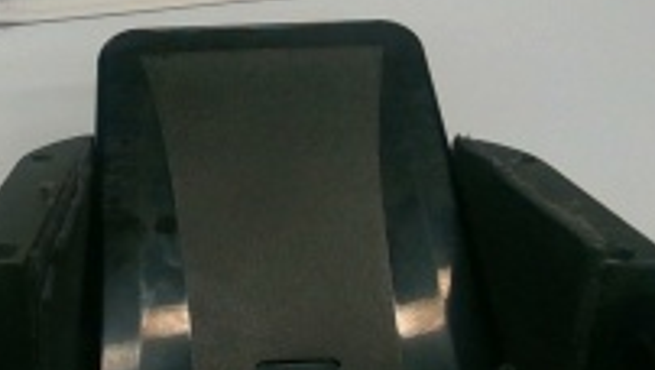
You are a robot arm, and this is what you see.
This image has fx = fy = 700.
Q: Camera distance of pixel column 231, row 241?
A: around 8.7 cm
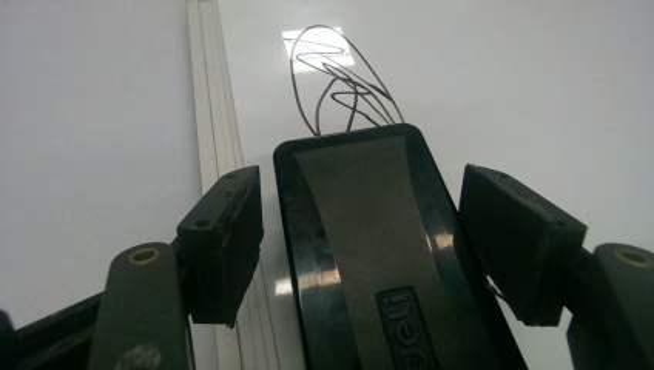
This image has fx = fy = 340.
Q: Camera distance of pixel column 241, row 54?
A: around 17.2 cm
